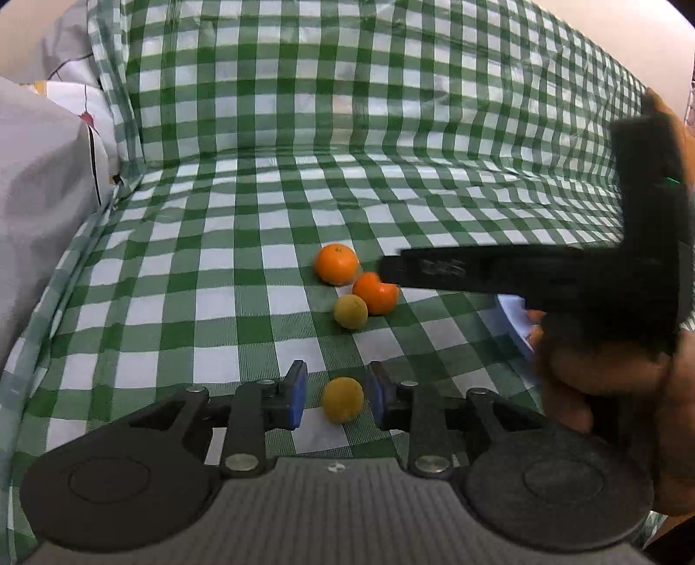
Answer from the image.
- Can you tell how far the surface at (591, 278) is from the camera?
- ~9.3cm
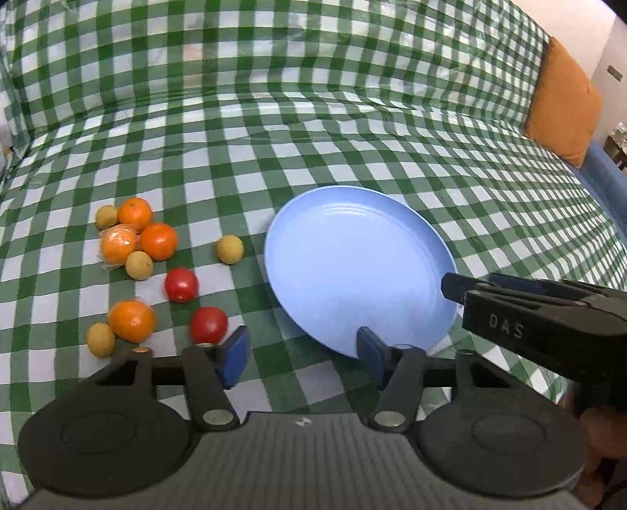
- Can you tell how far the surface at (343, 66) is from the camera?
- ~48.4cm
